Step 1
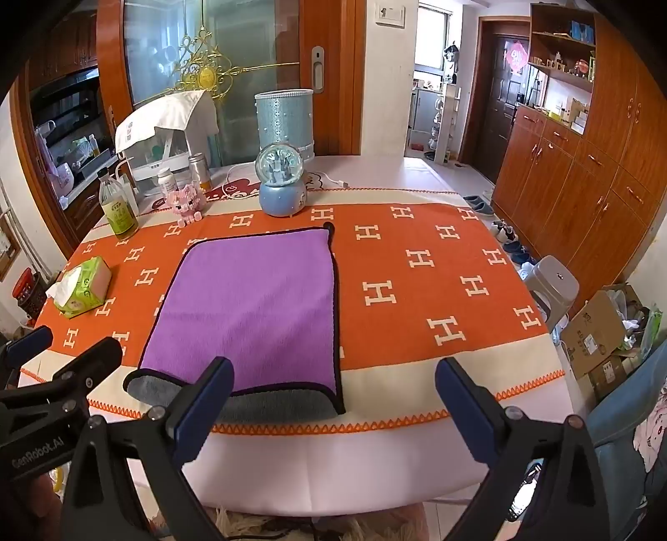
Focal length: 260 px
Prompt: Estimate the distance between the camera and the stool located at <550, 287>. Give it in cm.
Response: 84.8 cm

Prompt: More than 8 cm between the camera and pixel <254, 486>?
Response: Yep

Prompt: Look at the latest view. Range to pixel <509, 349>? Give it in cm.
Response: 31.2 cm

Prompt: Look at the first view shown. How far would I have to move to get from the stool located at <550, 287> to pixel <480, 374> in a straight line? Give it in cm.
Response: 96.7 cm

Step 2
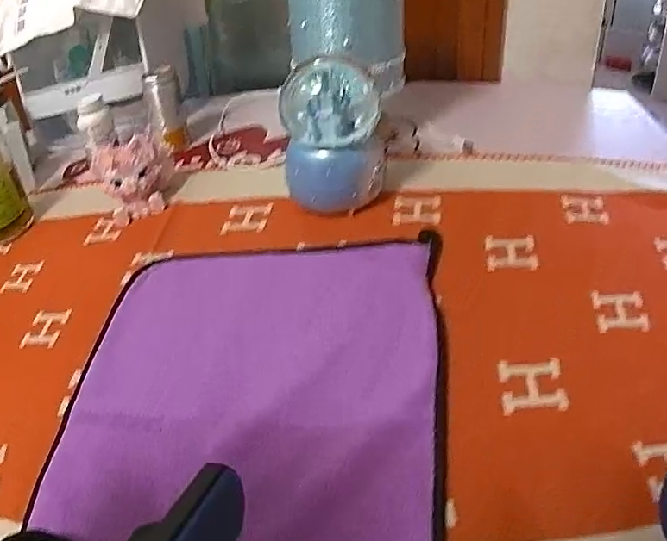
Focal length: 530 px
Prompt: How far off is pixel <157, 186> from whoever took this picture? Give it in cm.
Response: 58.4 cm

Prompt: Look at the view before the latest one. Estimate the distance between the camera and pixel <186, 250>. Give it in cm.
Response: 44.0 cm

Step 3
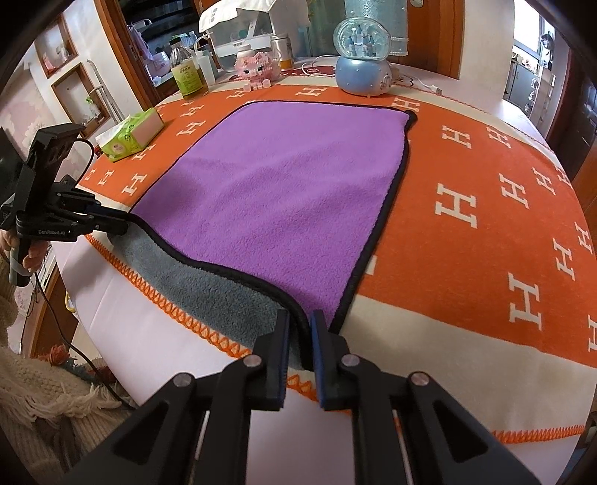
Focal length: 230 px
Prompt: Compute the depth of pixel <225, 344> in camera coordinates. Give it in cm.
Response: 15.2 cm

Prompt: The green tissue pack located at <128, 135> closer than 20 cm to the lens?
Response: Nope

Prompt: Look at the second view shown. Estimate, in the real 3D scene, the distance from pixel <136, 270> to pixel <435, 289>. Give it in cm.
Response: 29.5 cm

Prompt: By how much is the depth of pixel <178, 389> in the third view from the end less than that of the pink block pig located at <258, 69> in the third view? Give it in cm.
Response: 9.6 cm

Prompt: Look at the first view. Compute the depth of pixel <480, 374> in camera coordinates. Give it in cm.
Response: 29.1 cm

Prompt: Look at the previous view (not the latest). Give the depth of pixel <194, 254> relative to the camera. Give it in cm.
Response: 50.1 cm

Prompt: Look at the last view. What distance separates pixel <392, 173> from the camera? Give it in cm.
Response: 20.0 cm

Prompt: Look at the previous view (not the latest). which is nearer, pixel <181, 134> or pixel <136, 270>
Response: Pixel <136, 270>

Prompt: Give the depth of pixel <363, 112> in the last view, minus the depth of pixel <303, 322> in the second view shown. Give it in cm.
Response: -14.9 cm

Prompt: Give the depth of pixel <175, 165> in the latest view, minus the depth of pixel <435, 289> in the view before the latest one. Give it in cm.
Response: -16.1 cm

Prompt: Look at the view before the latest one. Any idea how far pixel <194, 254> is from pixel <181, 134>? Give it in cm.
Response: 26.8 cm

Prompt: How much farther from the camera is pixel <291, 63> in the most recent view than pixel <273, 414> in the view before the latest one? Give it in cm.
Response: 9.2 cm

